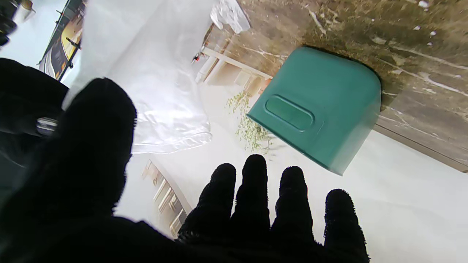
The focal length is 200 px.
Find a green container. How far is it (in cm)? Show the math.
Pixel: (316, 108)
Endpoints: (293, 147), (351, 60)
Span in pixels = √((351 - 293)² + (147 - 60)²) = 105 px
Physical span ≈ 14.1 cm
Depth = focal length · physical span / span in pixels = 200 · 14.1 / 105 = 26.9 cm
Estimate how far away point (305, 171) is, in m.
0.621
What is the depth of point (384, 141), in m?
0.523
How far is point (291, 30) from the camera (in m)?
0.303
